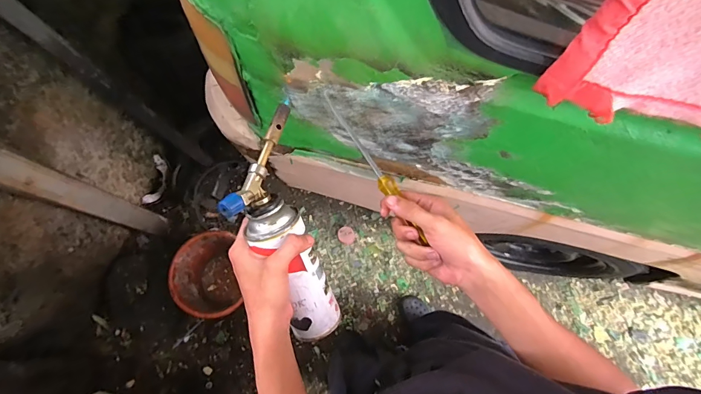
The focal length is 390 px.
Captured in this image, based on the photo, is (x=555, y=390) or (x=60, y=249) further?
(x=60, y=249)

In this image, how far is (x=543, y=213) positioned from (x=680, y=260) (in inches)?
12.45

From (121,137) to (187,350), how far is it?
764mm

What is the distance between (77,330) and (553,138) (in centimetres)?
145.4

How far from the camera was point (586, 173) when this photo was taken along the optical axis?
53.1cm

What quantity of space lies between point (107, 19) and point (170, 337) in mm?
1039

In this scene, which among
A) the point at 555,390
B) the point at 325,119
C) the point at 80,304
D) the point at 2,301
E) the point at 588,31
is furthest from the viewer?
the point at 80,304

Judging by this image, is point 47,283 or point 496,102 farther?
point 47,283

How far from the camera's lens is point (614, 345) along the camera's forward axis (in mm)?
1381

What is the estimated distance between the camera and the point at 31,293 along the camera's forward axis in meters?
1.06

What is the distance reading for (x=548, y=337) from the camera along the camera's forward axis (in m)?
0.41

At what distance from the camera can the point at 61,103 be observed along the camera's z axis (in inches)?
39.75

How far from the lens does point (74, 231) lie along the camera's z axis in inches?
45.90

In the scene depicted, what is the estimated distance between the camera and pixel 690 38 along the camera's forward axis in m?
0.30

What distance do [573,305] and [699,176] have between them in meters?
1.12

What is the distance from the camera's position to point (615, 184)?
1.778 ft

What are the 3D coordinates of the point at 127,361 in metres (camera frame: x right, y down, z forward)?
(-0.774, 0.573, 1.341)

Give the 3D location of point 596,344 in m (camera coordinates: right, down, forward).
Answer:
(0.880, 0.529, 1.383)

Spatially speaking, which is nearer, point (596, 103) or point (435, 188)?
point (596, 103)

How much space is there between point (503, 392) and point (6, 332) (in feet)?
4.01

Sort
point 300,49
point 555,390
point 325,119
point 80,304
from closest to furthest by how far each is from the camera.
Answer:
point 555,390 < point 300,49 < point 325,119 < point 80,304

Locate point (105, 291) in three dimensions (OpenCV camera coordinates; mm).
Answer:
(-850, 328, 1338)

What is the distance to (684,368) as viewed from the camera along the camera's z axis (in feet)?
4.49
